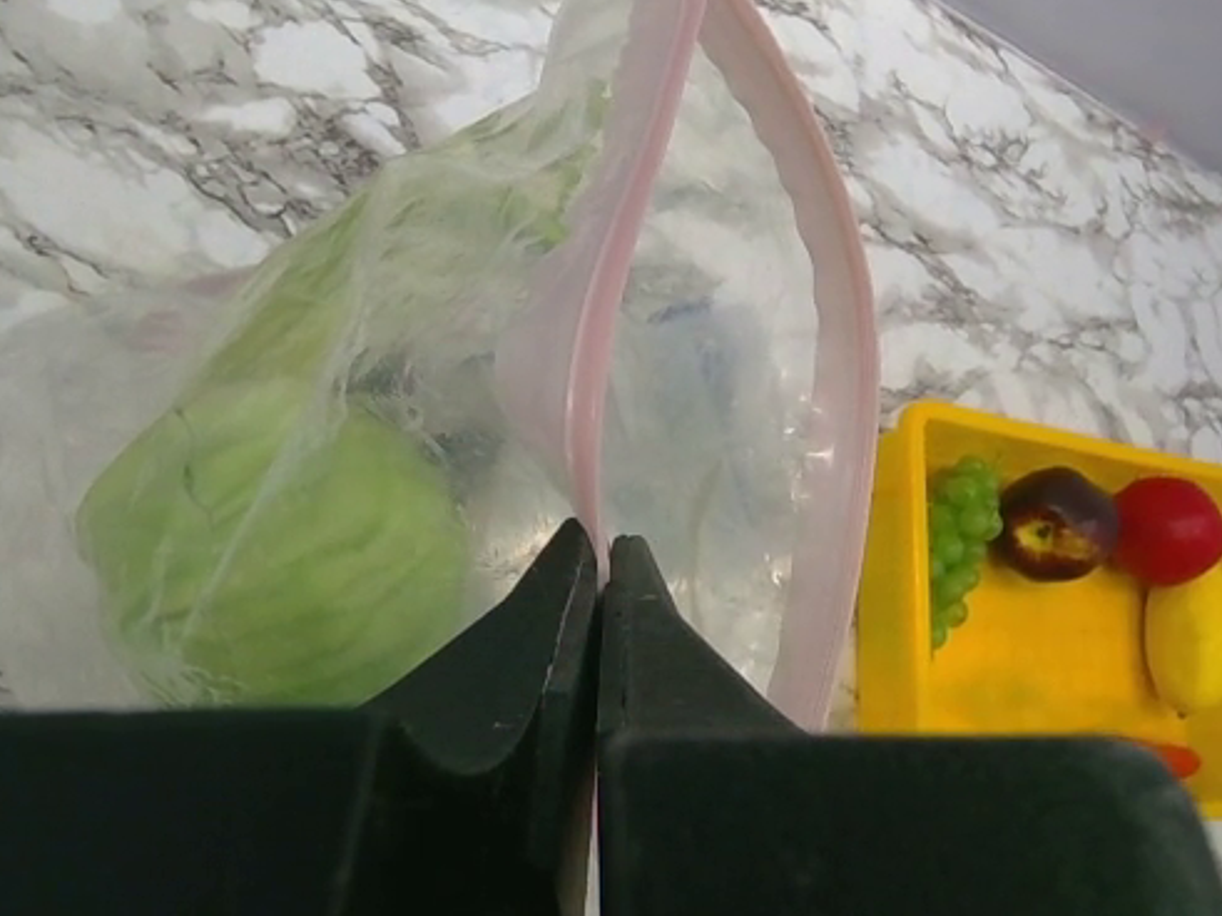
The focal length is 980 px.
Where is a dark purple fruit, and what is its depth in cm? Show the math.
Position in the image: (1063, 523)
Edges: (1001, 516), (1116, 533)
Span in the image = √((1116 − 1001)² + (533 − 516)²) = 116 px
Real span ≈ 7.2 cm
Depth = focal length × real span / span in the image = 980 × 7.2 / 116 = 60.8 cm
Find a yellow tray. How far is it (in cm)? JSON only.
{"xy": [1046, 658], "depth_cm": 66.8}
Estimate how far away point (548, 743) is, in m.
0.077
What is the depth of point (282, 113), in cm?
45.0
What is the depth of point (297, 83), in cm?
45.7
